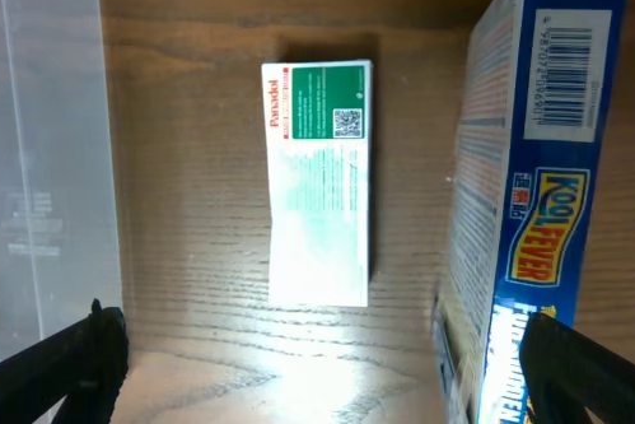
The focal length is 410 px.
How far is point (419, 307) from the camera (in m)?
0.23
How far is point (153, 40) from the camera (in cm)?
22.4
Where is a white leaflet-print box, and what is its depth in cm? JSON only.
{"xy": [317, 93], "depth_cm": 19.2}
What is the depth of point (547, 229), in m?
0.11
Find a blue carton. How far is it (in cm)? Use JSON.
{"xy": [544, 43], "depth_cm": 10.6}
